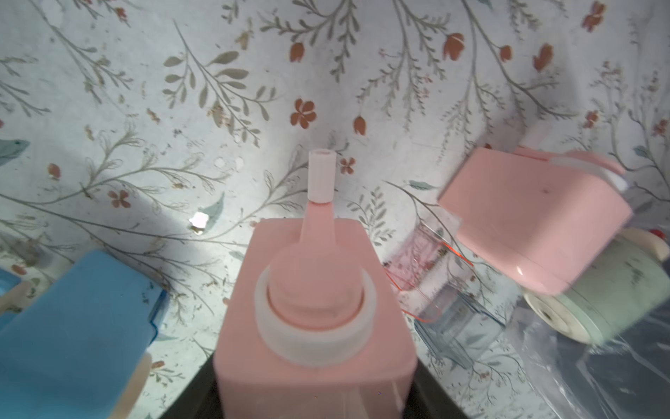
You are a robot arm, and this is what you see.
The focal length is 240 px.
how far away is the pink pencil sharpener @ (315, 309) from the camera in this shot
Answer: 0.06m.
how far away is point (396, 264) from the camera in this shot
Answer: 0.22m.
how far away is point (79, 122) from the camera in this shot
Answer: 0.12m.
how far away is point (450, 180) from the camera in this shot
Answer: 0.20m.
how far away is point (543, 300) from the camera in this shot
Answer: 0.18m.
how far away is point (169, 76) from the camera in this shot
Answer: 0.12m.
